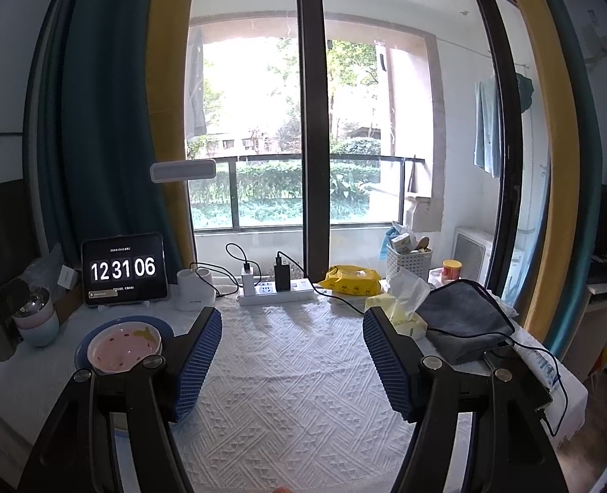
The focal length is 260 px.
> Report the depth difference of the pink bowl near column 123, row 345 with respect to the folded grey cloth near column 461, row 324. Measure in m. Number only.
-0.124
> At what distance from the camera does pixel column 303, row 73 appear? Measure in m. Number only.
0.626
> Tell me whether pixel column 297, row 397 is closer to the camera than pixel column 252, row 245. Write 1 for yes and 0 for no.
1
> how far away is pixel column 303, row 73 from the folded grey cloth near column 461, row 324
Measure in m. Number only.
0.741
